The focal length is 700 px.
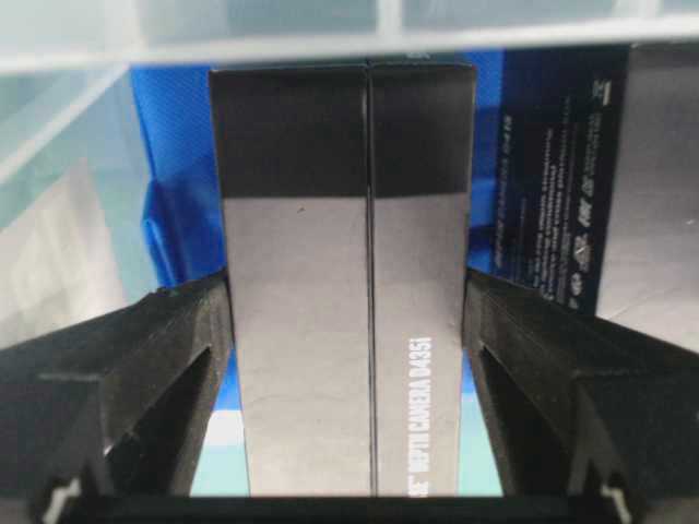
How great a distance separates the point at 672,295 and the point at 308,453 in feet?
0.296

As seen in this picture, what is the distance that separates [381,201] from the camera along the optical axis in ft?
0.463

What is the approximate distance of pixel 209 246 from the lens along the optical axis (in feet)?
0.705

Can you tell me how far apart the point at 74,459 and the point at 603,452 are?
6.7cm

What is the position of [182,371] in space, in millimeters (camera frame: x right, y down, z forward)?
(-28, 21, 126)

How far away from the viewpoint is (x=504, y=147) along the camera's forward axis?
0.691 feet

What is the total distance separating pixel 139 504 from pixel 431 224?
0.083m

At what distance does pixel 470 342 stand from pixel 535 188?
0.056 m

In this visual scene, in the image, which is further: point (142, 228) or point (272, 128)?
point (142, 228)

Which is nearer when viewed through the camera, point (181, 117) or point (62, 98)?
point (62, 98)

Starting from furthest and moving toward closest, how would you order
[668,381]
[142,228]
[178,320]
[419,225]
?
[142,228] > [419,225] > [178,320] > [668,381]

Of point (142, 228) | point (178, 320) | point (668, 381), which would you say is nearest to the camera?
point (668, 381)

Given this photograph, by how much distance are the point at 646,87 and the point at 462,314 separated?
0.193ft

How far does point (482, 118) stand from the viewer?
0.695ft

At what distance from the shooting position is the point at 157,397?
0.113 m

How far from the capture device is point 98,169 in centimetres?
16.2

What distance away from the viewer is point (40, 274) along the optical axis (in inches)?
5.13

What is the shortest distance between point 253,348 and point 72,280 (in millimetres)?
41

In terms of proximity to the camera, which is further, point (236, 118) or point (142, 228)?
point (142, 228)

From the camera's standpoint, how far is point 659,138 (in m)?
0.134

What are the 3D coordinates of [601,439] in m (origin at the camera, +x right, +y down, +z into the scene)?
(0.034, 0.024, 0.090)

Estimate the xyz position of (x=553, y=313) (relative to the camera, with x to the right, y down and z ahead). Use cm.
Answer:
(3.8, 1.0, 12.2)

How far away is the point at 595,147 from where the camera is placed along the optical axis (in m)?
0.150
